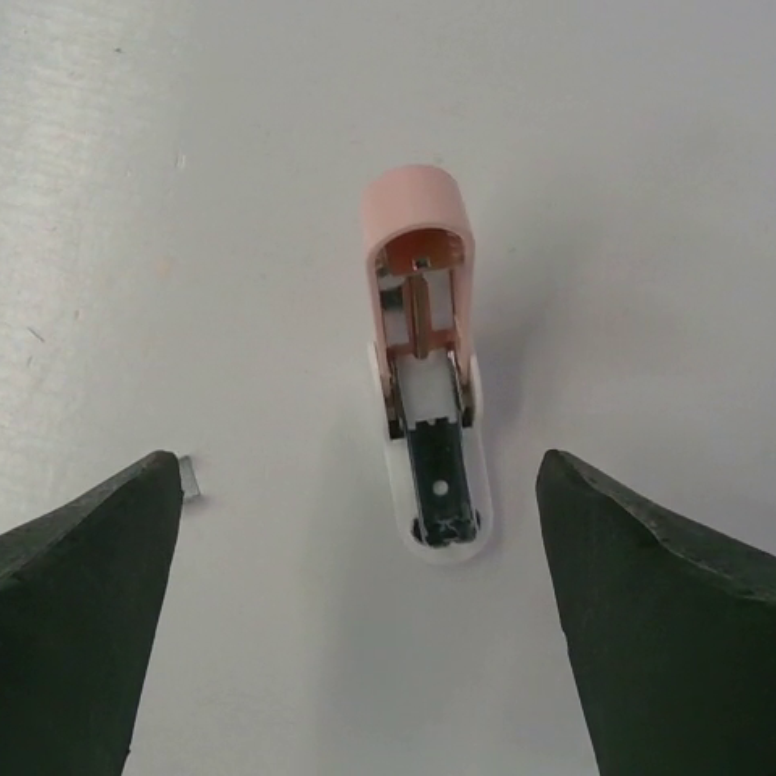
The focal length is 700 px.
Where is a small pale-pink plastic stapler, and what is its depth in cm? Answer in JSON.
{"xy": [419, 241], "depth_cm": 13.7}
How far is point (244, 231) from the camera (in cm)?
19.9
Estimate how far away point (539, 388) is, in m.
0.202
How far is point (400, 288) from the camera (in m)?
0.156
